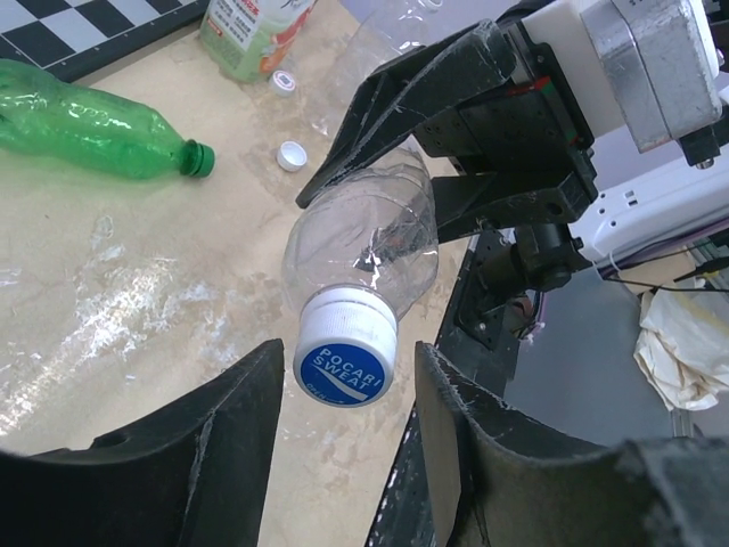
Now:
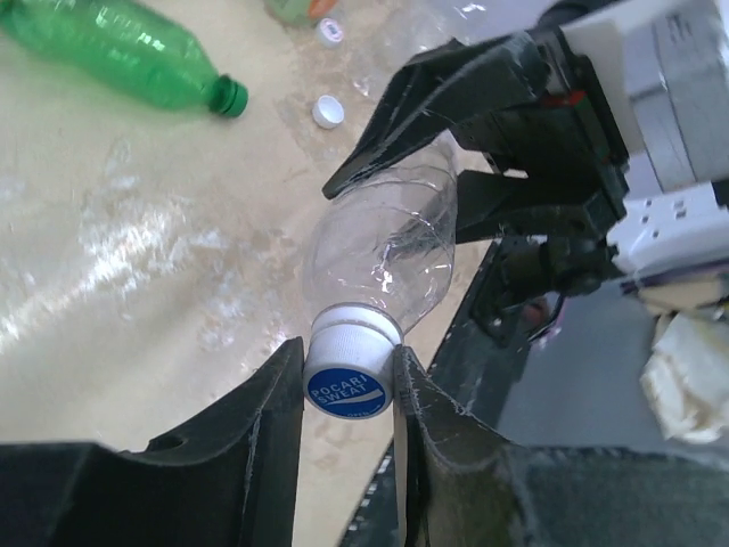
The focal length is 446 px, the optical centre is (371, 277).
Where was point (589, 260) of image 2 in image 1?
[557, 255]
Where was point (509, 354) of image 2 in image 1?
[499, 355]
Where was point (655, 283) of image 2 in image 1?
[630, 263]
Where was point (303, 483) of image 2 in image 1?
[318, 508]
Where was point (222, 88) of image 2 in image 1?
[190, 152]
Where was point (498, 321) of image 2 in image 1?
[483, 325]
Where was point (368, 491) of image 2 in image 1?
[381, 506]
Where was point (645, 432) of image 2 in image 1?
[648, 409]
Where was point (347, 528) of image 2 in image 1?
[366, 544]
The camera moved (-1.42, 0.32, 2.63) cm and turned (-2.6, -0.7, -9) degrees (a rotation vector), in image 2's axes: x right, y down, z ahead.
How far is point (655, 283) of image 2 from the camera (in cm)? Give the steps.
Same point in image 1: (630, 263)
Lens distortion: small
Without the rotation = (630, 263) rotated by (2.6, 0.7, 9) degrees = (638, 284)
Shift in x = 638 - 655 = -17 px
Pixels from centre = 638 - 371 = 267 px
Depth = (focal length * move right - pixels from centre * move ahead) / shift = (446 * (-1.42) - 267 * 2.63) / (-17) = (-633.32 - 702.21) / (-17) = -1335.53 / (-17) = 78.6 cm
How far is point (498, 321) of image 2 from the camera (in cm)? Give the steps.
Same point in image 1: (483, 325)
Lens distortion: small
Without the rotation = (483, 325) rotated by (2.6, 0.7, 9) degrees = (481, 322)
Shift in x = 481 - 498 = -17 px
Pixels from centre = 481 - 371 = 110 px
Depth = (focal length * move right - pixels from centre * move ahead) / shift = (446 * (-1.42) - 110 * 2.63) / (-17) = (-633.32 - 289.3) / (-17) = -922.62 / (-17) = 54.3 cm
